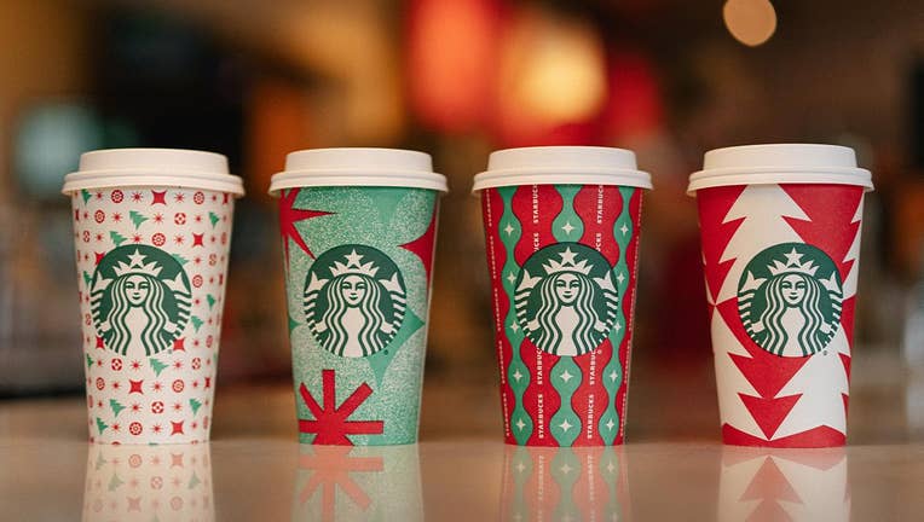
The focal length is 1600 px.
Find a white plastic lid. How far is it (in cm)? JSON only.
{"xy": [779, 166], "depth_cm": 80.7}
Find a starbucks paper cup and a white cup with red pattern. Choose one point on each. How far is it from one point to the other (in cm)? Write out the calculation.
Starbucks paper cup: pixel (781, 286), depth ≈ 80.2 cm
White cup with red pattern: pixel (151, 289), depth ≈ 83.2 cm
Offset across the image ≈ 32.2 cm
Depth offset = 83.2 - 80.2 = 3.0 cm
Straight-line distance = √(offset across the image² + depth offset²) = √(32.2² + 3.0²) = 32.3 cm
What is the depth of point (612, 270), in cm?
81.8
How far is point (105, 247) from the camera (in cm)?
83.5
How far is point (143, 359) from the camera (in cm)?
83.4
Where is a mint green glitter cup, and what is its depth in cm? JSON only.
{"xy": [357, 289], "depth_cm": 82.2}
